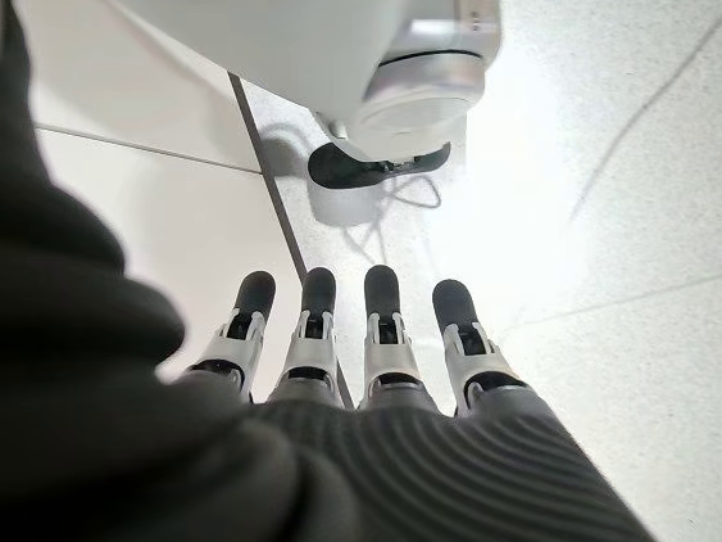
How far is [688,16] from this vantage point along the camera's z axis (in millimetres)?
455

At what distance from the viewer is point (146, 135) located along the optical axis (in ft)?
0.904

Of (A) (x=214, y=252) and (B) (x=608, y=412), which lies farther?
(B) (x=608, y=412)

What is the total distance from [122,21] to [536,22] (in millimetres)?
441

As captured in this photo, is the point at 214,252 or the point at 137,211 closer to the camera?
the point at 137,211

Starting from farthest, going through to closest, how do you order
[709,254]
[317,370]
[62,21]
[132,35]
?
[709,254]
[132,35]
[62,21]
[317,370]

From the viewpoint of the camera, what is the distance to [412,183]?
0.510m

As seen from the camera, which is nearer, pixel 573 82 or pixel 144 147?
pixel 144 147

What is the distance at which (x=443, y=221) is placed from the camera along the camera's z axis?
20.11 inches

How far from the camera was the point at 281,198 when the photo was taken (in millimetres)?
526

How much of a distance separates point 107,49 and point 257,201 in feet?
0.660

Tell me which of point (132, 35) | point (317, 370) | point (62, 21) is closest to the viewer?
point (317, 370)

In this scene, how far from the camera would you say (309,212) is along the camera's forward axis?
1.726 ft

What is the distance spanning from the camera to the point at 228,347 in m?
0.097

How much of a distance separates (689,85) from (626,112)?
0.218ft

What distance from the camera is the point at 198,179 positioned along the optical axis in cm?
32.5

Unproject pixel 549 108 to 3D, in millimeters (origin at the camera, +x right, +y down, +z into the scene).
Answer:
(219, -190, 484)

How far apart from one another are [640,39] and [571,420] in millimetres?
454

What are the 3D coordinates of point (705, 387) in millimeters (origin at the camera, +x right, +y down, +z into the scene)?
(402, 137, 482)

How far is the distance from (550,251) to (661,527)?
0.376 m

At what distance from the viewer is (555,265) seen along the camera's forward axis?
500mm

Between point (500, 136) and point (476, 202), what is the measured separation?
8.1cm

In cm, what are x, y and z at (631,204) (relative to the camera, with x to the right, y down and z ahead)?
(31.0, -7.5, 48.1)
